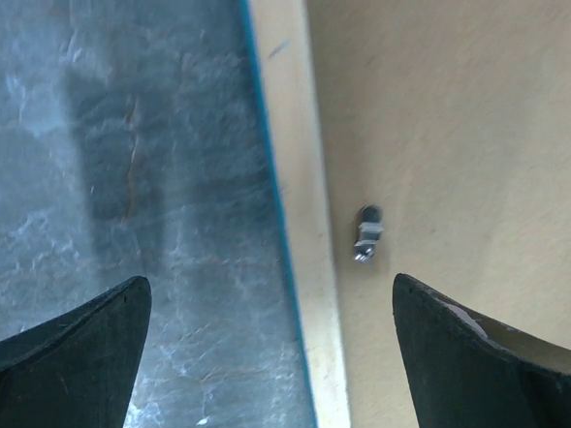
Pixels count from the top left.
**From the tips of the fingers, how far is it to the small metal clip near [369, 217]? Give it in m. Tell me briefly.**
0.045 m.

